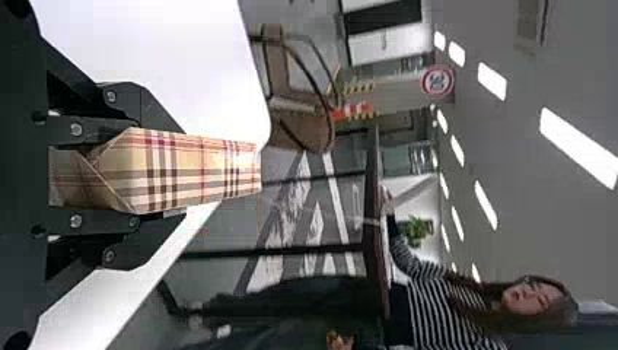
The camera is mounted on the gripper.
camera proximity the point at x=589, y=263 vs the point at x=286, y=306:
the point at x=286, y=306
d(the point at x=286, y=306, the point at x=79, y=66):
124 cm
d_depth(the point at x=319, y=123, the point at x=507, y=314):
46 cm
